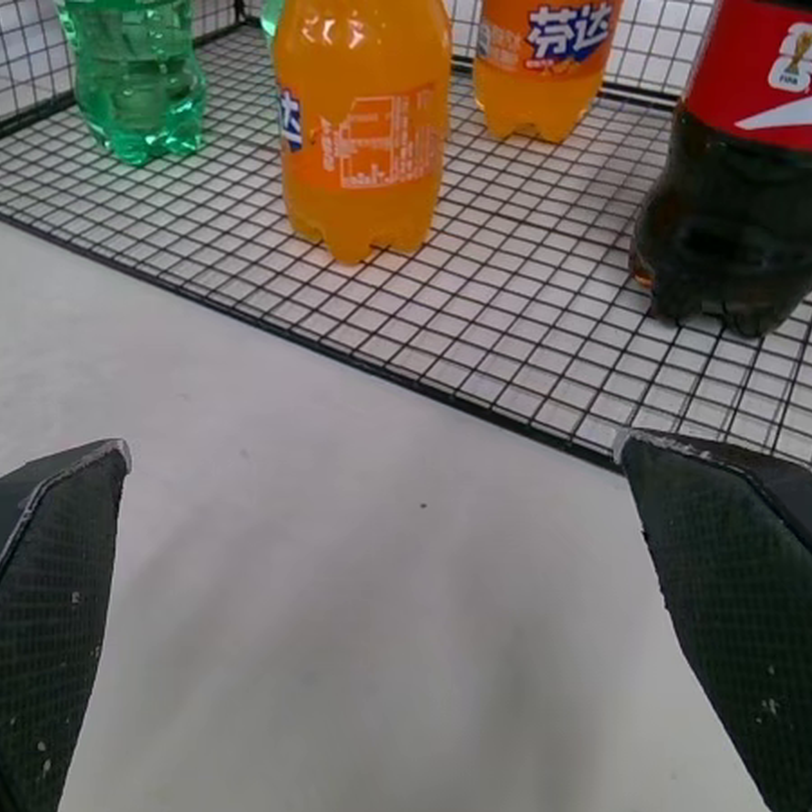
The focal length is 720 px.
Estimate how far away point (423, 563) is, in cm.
17.6
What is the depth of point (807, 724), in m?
0.066
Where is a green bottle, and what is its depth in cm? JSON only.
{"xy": [139, 89], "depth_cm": 32.0}
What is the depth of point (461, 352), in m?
0.235
